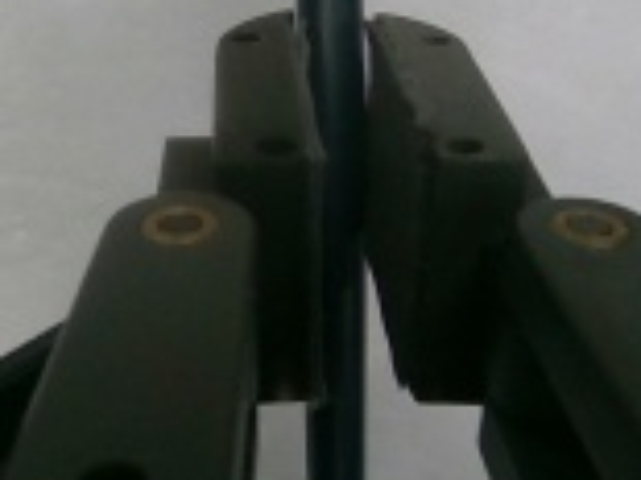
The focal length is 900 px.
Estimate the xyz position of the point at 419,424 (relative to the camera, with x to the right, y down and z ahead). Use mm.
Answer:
(16, 31, 154)

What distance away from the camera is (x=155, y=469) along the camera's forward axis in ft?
0.17

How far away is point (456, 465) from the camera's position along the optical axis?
15.4 cm

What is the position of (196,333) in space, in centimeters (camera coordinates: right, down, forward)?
(-0.9, 0.6, 6.2)

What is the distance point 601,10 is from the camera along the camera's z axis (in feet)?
0.55

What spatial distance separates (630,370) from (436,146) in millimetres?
28

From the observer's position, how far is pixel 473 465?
0.505ft

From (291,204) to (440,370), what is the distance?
21mm

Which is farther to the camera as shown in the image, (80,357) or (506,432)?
(506,432)

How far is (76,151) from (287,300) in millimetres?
84

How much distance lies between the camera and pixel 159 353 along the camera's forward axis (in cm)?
6.0

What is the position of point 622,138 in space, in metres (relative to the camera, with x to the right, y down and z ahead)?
(0.055, -0.019, 0.164)

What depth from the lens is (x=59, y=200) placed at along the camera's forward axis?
15.2cm

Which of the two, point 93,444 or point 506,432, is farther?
point 506,432

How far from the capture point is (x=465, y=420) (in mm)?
155

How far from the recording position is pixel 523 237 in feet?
0.24

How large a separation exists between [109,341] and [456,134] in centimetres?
3.7

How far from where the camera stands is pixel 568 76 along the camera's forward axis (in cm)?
16.5
